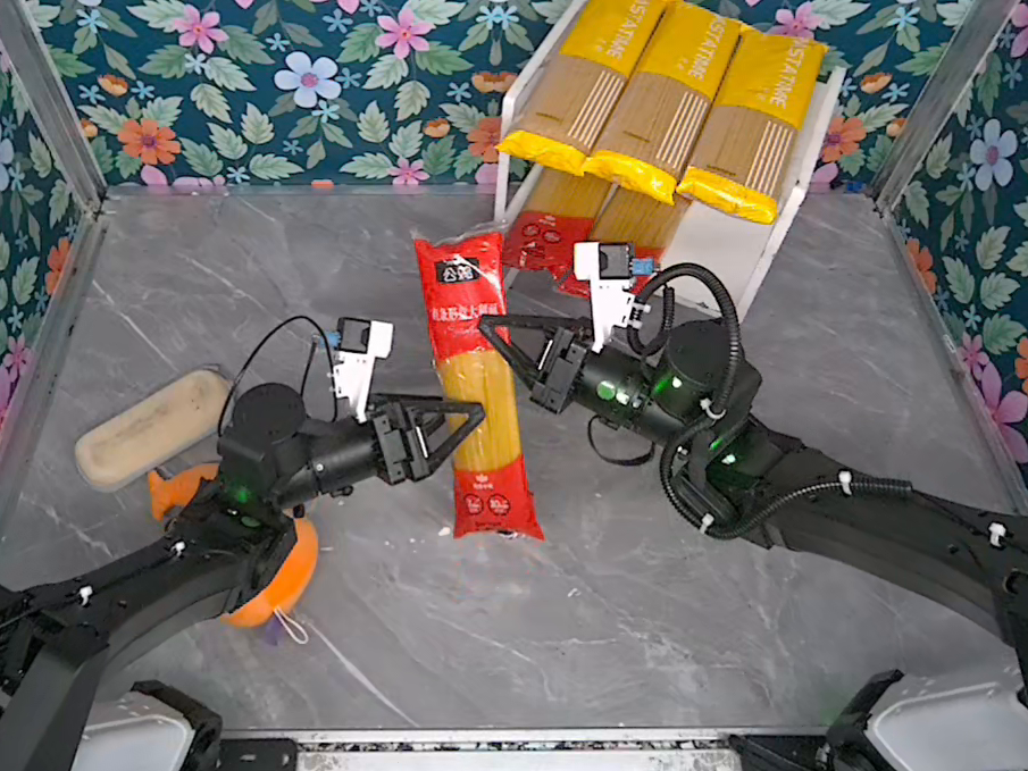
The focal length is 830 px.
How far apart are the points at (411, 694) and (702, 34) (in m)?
0.735
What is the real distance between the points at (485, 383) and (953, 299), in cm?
76.0
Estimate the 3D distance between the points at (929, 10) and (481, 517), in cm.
83.5
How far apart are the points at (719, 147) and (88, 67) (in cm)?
81.4
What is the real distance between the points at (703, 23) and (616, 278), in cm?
37.0
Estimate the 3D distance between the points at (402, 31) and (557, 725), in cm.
80.5
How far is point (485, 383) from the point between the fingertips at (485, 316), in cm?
5.9
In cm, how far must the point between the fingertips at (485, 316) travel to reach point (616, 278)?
12.4
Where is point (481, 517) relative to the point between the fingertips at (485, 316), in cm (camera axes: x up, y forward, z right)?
-18.6, 2.4, -0.3
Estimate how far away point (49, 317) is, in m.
1.155
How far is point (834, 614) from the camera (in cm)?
85.5
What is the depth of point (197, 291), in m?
1.123
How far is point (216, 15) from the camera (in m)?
1.046
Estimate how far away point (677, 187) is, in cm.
75.1
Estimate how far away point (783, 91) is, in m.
0.824
